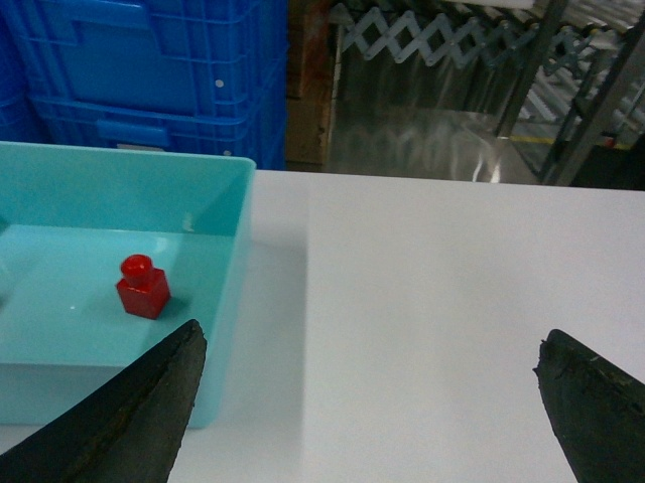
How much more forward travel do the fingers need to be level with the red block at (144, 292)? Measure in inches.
Approx. 8.0 in.

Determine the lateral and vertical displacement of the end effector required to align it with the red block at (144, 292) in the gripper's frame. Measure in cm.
It's 17.0 cm left and 13.4 cm down in the gripper's frame.

